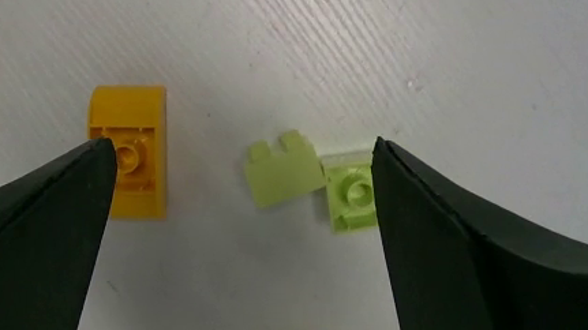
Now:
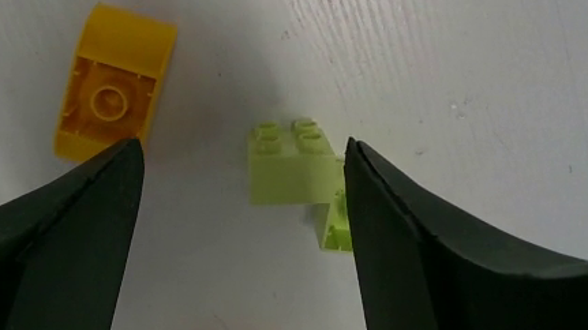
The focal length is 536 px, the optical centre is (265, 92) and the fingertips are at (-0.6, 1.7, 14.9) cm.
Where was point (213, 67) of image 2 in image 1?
[202, 110]
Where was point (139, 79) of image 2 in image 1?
[142, 132]
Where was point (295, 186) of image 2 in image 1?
[290, 182]
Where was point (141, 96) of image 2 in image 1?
[148, 146]
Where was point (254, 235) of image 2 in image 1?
[278, 242]
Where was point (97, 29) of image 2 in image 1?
[100, 104]
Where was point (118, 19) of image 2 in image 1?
[115, 93]
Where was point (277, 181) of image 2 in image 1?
[274, 182]
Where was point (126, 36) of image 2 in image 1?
[124, 102]
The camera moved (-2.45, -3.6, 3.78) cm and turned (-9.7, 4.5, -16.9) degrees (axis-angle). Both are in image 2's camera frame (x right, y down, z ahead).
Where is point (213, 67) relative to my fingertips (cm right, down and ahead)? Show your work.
Match in image 1: (202, 110)
Lens distortion: small
Without the rotation = (202, 110) rotated by (9.7, -4.5, 16.9) degrees = (169, -6)
Disparity in y = -6 - 67 = -73 px
Pixels from centre = -6 - 92 = -98 px
Depth = (focal length * move down - pixels from centre * move ahead) / disparity = (536 * (-3.6) - (-98) * 3.78) / (-73) = (-1929.6 - (-370.44)) / (-73) = -1559.16 / (-73) = 21.4 cm
Right of the camera = (x - centre x) * depth / focal length = (213 - 265) * 21.4 / 536 = -2.1 cm
Down from the camera = (y - centre y) * depth / focal length = (67 - 92) * 21.4 / 536 = -1.0 cm
From the fingertips = (right, down, depth) - fingertips = (-2.1, -1.0, 21.4) - (-0.6, 1.7, 14.9) = (-1.5, -2.7, 6.5) cm
Would closing now pinch that exact spot? no
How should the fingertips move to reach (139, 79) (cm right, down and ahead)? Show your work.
Match in image 1: (142, 132)
Lens distortion: small
Without the rotation = (142, 132) rotated by (9.7, -4.5, 16.9) degrees = (103, -3)
Disparity in y = -3 - 79 = -82 px
Pixels from centre = -3 - 92 = -95 px
Depth = (focal length * move down - pixels from centre * move ahead) / disparity = (536 * (-3.6) - (-95) * 3.78) / (-82) = (-1929.6 - (-359.1)) / (-82) = -1570.5 / (-82) = 19.2 cm
Right of the camera = (x - centre x) * depth / focal length = (139 - 265) * 19.2 / 536 = -4.5 cm
Down from the camera = (y - centre y) * depth / focal length = (79 - 92) * 19.2 / 536 = -0.5 cm
From the fingertips = (right, down, depth) - fingertips = (-4.5, -0.5, 19.2) - (-0.6, 1.7, 14.9) = (-3.9, -2.2, 4.3) cm
Would closing now pinch that exact spot? no
